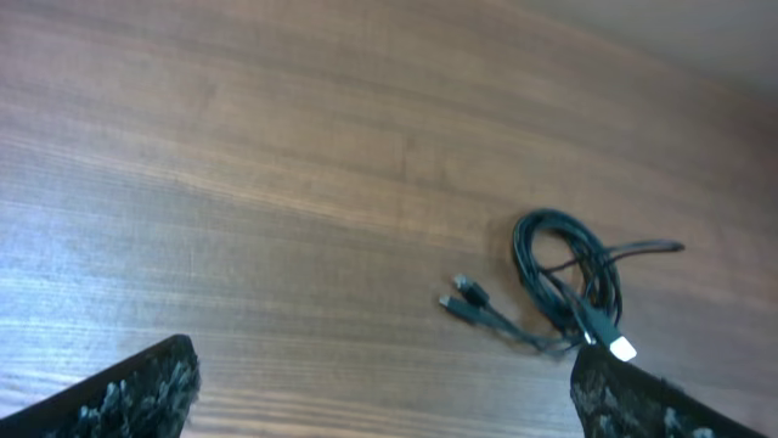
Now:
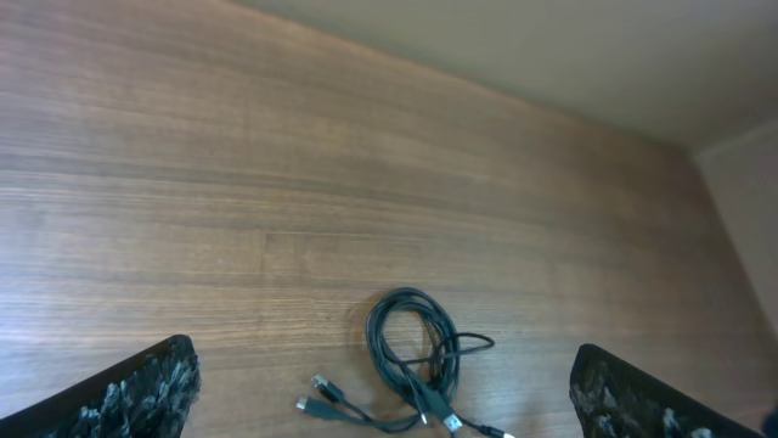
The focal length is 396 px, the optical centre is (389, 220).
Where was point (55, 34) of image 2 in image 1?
out of view
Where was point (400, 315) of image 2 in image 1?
[546, 238]
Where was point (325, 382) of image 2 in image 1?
[469, 284]
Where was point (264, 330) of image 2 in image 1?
[405, 222]
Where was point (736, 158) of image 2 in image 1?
out of view
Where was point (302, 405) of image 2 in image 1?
[444, 302]
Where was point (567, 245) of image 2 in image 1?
[734, 210]
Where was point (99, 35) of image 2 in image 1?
out of view
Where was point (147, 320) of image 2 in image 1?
[295, 190]
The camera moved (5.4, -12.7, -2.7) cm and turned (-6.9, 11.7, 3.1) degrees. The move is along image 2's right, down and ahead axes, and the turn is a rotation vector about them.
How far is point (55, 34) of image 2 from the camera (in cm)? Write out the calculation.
In image 1: out of view, so can't triangulate
Estimated depth ~ 34.6 cm
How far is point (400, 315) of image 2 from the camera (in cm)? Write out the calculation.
In image 1: (546, 238)
Lens distortion: small
Corrected for the turn = (546, 238) rotated by (6.9, -11.7, -3.1) degrees = (458, 184)
Shift in y = 184 - 315 = -131 px
Pixels from centre = 184 - 220 = -36 px
Depth = (focal length * move down - pixels from centre * move ahead) / shift = (396 * (-12.7) - (-36) * (-2.7)) / (-131) = (-5029.2 - 97.2) / (-131) = -5126.4 / (-131) = 39.1 cm
